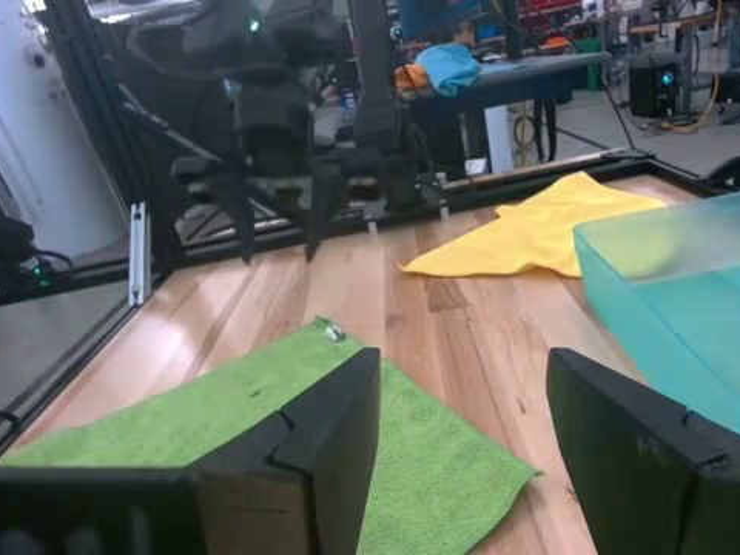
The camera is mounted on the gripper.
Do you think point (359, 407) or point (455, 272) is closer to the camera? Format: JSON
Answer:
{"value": "point (359, 407)"}
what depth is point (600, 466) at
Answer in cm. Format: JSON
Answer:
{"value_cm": 7.9}
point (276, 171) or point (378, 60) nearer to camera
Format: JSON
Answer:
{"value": "point (276, 171)"}
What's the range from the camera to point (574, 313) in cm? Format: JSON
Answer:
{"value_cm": 41.9}
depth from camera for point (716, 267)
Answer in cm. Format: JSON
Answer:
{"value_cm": 42.5}
